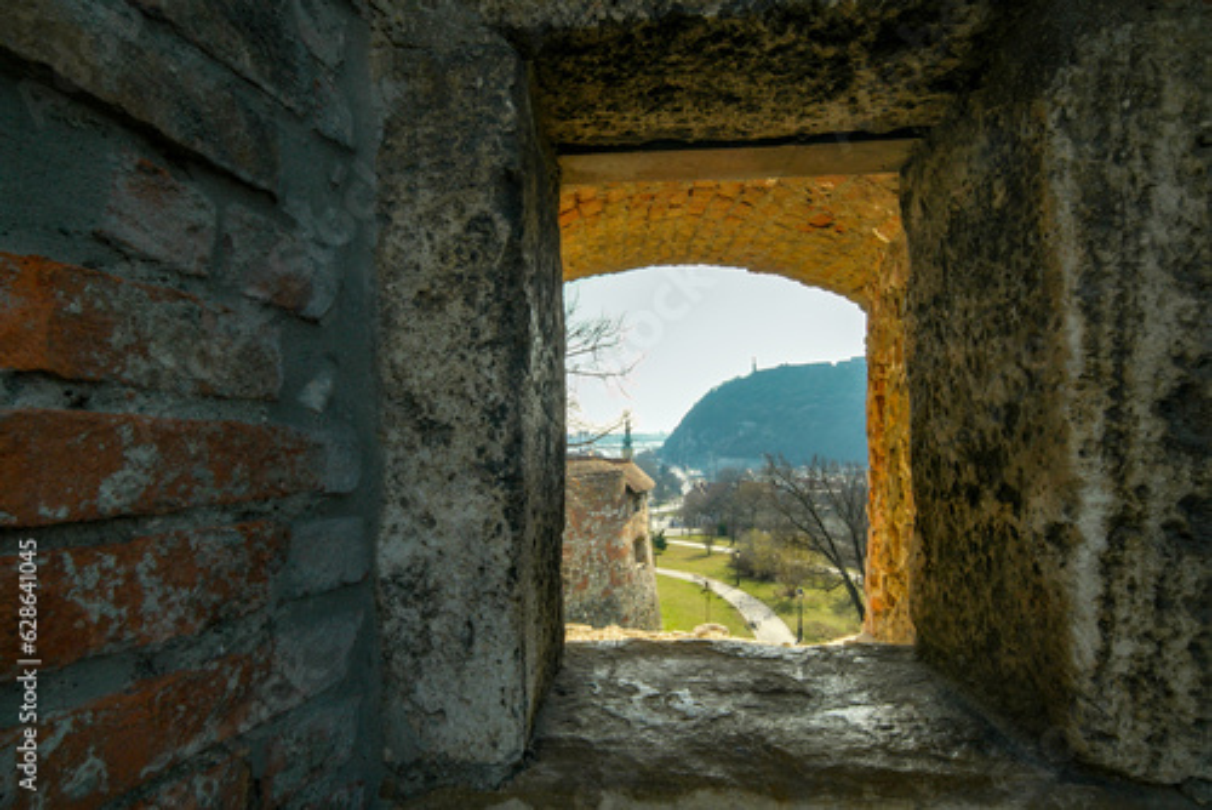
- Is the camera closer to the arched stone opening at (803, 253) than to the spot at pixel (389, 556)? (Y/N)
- N
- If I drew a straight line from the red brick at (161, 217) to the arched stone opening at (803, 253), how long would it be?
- About 178.8 centimeters apart.
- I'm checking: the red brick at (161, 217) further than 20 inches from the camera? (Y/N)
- Y
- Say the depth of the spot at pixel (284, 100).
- About 95.6 centimeters.
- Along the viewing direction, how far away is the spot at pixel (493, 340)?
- Its depth is about 103.7 centimeters.
